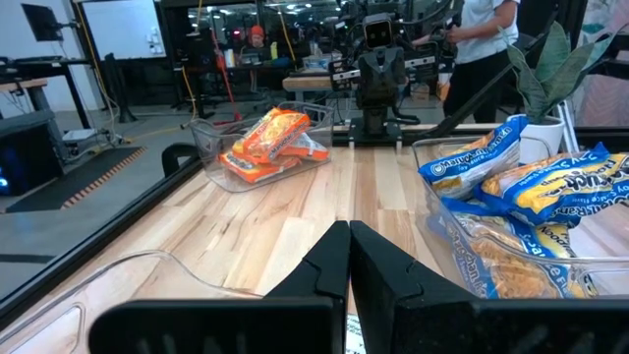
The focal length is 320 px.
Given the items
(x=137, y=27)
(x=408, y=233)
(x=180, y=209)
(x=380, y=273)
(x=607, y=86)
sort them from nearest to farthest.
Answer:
(x=380, y=273)
(x=408, y=233)
(x=180, y=209)
(x=607, y=86)
(x=137, y=27)

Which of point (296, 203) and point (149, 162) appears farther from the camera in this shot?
point (149, 162)

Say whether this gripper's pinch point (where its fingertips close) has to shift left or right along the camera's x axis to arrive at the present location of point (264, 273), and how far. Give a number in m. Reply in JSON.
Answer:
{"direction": "left", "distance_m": 0.073}

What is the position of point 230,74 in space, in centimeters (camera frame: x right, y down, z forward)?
(-115.7, -140.9, 421.8)

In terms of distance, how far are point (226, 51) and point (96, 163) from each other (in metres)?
2.001

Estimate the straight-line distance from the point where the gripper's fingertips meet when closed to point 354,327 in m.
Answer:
0.223

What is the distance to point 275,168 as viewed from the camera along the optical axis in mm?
600

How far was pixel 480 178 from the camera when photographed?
1.210ft

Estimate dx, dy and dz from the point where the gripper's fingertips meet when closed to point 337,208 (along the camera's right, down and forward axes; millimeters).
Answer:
(21, 26, 389)

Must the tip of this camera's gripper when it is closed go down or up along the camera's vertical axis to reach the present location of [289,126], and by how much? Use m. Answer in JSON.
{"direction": "up", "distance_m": 0.120}

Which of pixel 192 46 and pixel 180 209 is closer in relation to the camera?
pixel 180 209

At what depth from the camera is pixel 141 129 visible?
425.5cm

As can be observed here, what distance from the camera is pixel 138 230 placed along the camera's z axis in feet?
1.519

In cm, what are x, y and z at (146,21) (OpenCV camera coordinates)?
(-247.9, -231.3, 457.9)

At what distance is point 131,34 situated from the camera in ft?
15.178

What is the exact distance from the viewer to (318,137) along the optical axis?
2.166 ft

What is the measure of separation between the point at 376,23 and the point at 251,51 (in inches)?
151.52

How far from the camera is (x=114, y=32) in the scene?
4.597m

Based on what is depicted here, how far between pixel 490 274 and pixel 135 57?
566.5cm

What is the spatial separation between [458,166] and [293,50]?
4258 mm

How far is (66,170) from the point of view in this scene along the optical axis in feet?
10.134

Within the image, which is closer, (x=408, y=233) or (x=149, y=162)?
(x=408, y=233)

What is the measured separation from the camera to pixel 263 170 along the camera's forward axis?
0.586m

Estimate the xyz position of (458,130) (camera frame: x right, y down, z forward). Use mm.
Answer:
(337, -119, 757)

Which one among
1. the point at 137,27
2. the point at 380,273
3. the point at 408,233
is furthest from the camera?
the point at 137,27

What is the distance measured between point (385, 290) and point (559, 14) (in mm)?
775

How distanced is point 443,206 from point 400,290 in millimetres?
301
